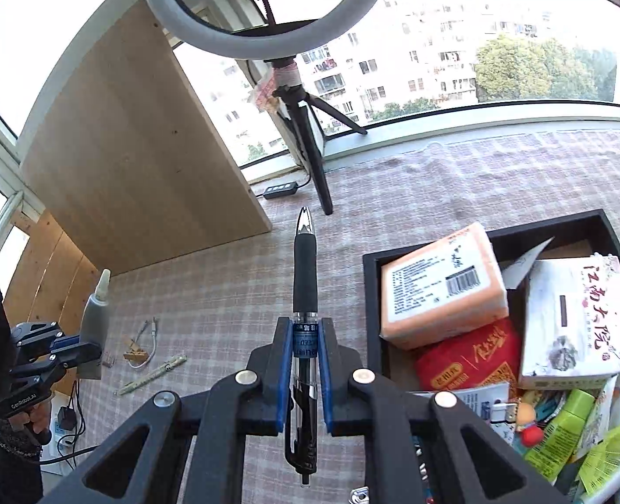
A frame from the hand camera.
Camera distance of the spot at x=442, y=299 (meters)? Depth: 0.195 m.
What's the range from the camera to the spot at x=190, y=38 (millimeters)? Its depth is about 205 mm.
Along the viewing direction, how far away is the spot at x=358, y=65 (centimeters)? It's 35.0 cm away.
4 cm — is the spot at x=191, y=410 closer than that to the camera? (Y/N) N
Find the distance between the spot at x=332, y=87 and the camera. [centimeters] Roughly 38.6 cm.
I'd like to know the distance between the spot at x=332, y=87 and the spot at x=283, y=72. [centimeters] They're about 16.1 cm apart.
